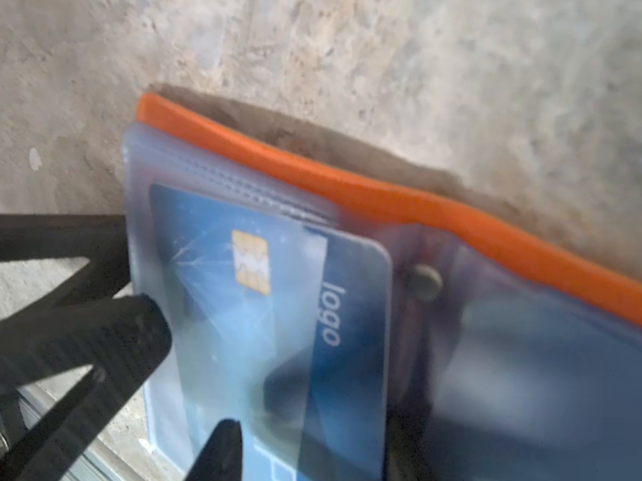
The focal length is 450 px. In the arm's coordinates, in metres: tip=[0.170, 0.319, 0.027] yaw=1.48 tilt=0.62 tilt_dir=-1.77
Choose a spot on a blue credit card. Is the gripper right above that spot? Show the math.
Blue credit card: pixel (279, 311)
Going straight down, the gripper lands at: (302, 438)
Offset right in the picture ~ -0.006 m
Offset up in the picture ~ 0.027 m
Picture right, in the arm's axes = (cos(yaw), sin(yaw)) = (cos(1.48), sin(1.48)) = (0.091, 0.996)
Picture up, in the arm's axes = (-sin(yaw), cos(yaw)) = (-0.996, 0.091)
Move = offset right * picture right + offset up * picture up = -0.006 * (0.091, 0.996) + 0.027 * (-0.996, 0.091) = (-0.027, -0.004) m
New position = tip + move = (0.170, 0.319) + (-0.027, -0.004) = (0.143, 0.315) m
Length of the move = sqrt((-0.027)**2 + (-0.004)**2) = 0.027 m
Lined up (within 0.02 m)? 0.027 >= 0.02, so no
